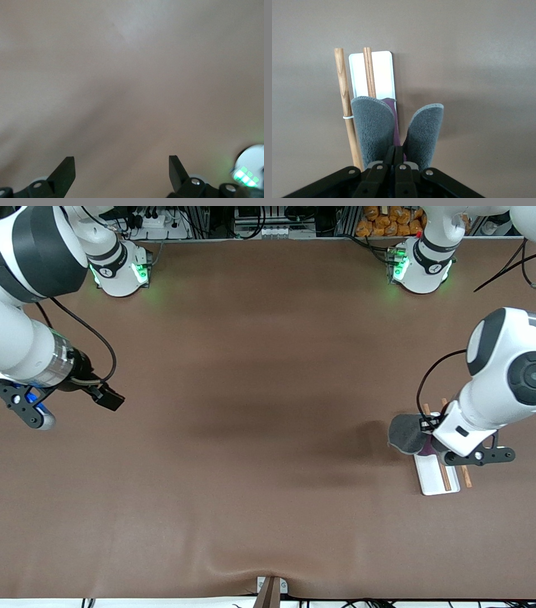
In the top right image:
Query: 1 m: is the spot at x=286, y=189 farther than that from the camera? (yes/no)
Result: no
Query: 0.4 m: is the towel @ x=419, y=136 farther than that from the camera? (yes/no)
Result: no
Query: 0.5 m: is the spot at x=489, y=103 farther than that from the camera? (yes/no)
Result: no
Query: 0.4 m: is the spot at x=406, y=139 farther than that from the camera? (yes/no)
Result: no
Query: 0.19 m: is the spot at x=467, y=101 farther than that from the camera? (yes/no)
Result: yes
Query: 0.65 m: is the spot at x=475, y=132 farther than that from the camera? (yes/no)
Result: no
